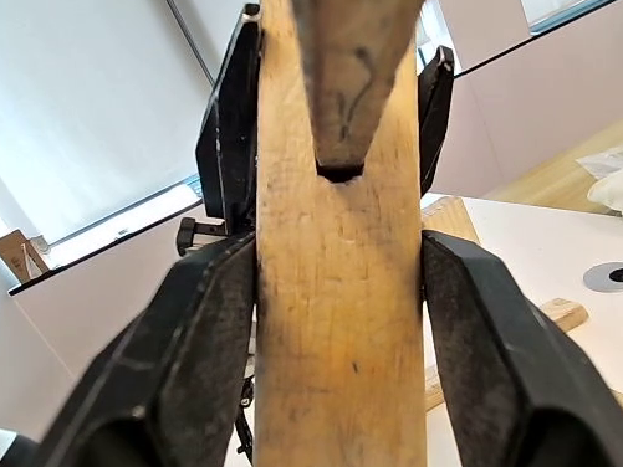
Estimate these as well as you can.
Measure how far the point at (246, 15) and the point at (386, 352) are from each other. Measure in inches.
about 3.6in

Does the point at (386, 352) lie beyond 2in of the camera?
yes

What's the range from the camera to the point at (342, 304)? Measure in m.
about 0.085m

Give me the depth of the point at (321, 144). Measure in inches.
about 3.0in

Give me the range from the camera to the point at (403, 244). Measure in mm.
about 86mm

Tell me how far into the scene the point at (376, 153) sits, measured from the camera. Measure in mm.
about 89mm

